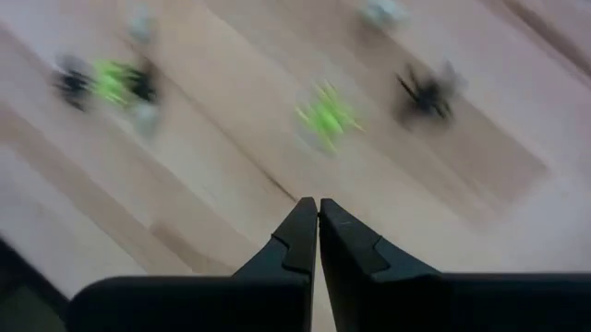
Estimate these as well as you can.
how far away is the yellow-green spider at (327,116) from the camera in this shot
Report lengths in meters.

Around 0.153 m.

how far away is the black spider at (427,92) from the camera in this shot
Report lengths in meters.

Around 0.139 m.

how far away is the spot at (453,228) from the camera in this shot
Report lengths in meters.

Around 0.149 m.

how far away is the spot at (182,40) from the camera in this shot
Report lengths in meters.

Around 0.163 m.

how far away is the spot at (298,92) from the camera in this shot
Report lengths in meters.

Around 0.154 m.

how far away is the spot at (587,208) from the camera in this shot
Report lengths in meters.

Around 0.133 m.

